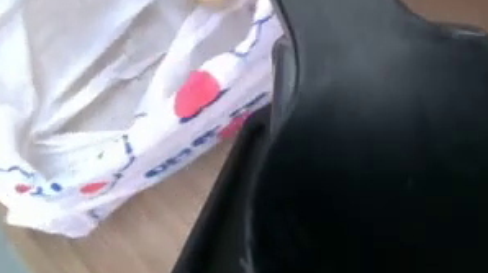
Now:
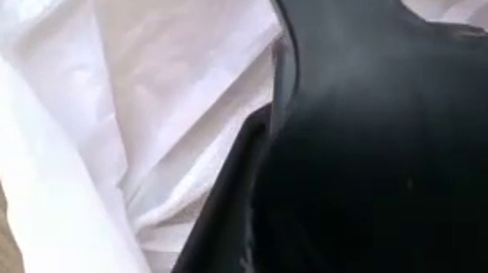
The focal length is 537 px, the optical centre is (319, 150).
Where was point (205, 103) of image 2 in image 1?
[83, 68]
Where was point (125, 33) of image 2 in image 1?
[39, 29]
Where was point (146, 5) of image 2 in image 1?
[52, 14]
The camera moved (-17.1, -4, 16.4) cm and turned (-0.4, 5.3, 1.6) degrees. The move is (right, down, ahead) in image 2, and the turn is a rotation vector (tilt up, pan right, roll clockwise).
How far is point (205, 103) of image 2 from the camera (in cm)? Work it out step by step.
In image 1: (83, 68)
Lens distortion: small
With the camera's turn undone = (83, 68) rotated by (0.4, -5.3, -1.6) degrees = (18, 68)
Shift in x = 18 - 205 = -187 px
Pixels from centre = 18 - 319 = -301 px
Depth = (focal length * move right - pixels from centre * move ahead) / shift = (537 * (-17.1) - (-301) * 16.4) / (-187) = (-9182.7 - (-4936.4)) / (-187) = -4246.3 / (-187) = 22.7 cm
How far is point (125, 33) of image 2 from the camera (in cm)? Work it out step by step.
In image 1: (39, 29)
Lens distortion: small
With the camera's turn undone = (39, 29) rotated by (0.4, -5.3, -1.6) degrees = (-32, 27)
Shift in x = -32 - 125 = -157 px
Pixels from centre = -32 - 319 = -351 px
Depth = (focal length * move right - pixels from centre * move ahead) / shift = (537 * (-17.1) - (-351) * 16.4) / (-157) = (-9182.7 - (-5756.4)) / (-157) = -3426.3 / (-157) = 21.8 cm
